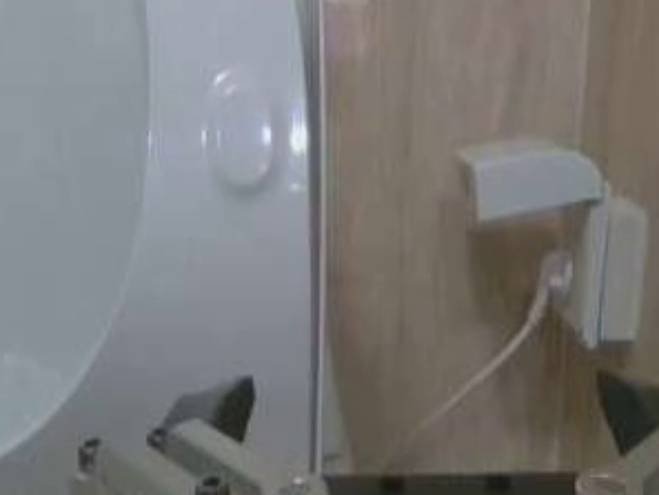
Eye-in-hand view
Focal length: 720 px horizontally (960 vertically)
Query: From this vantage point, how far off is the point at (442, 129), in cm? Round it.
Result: 69 centimetres
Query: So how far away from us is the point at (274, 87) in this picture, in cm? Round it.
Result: 36 centimetres
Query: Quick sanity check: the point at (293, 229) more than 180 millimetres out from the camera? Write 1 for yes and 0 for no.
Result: 1
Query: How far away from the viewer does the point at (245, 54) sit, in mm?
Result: 358 millimetres
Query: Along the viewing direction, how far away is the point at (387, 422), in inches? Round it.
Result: 28 inches
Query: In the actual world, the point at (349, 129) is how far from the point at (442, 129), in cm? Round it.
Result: 9 centimetres
